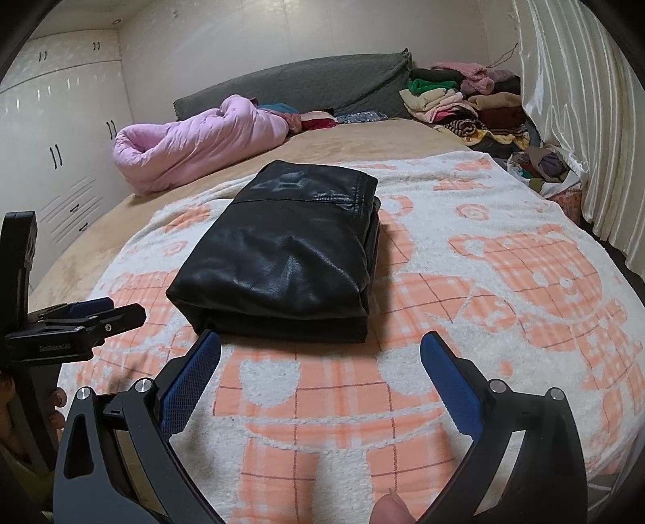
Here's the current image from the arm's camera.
Between the surface at (377, 304) and the surface at (198, 233), the one more in the foreground is the surface at (377, 304).
Along the camera's viewing axis, the surface at (136, 308) is 0.14 m out.
The camera sees the surface at (500, 141) at a depth of 1.15 m.
Looking at the surface at (366, 72) and the surface at (334, 179), the one further back is the surface at (366, 72).
The surface at (399, 95) appears at a camera distance of 1.57 m.
The real-world distance between the surface at (399, 95) and the surface at (198, 233) is approximately 1.91 m.
